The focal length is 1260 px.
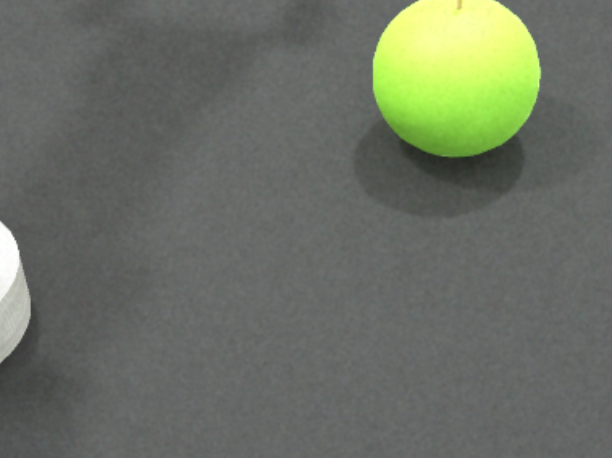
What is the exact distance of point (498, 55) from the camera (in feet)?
1.811

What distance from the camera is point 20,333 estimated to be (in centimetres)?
51.1

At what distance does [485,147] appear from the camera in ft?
1.886

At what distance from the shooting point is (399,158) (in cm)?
59.9
